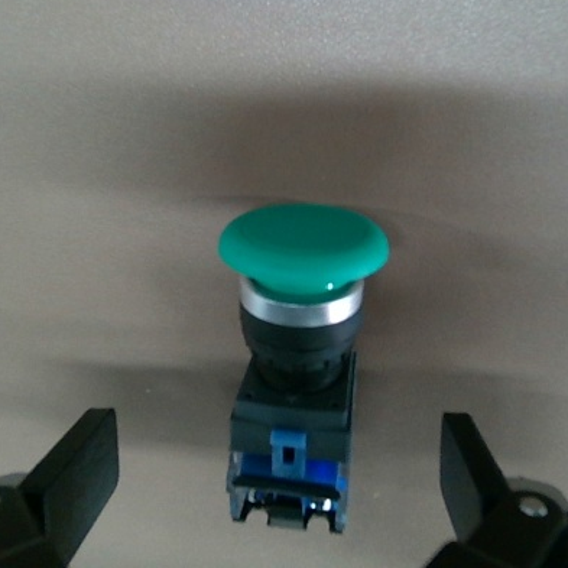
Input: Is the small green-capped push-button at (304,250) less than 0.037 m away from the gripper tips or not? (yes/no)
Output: No.
